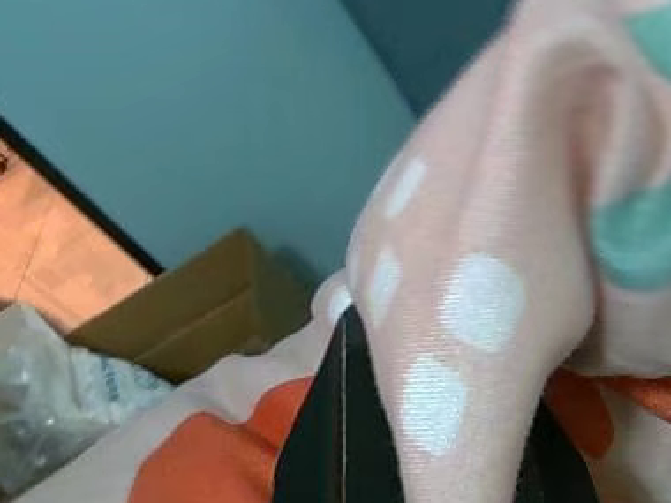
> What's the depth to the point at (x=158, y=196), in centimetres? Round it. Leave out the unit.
92
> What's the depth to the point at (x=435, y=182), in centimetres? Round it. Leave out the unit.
8
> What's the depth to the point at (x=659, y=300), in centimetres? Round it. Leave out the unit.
7
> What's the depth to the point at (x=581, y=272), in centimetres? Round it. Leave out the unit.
7
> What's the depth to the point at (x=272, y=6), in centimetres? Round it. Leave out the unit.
79
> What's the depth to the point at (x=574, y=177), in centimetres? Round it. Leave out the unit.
7
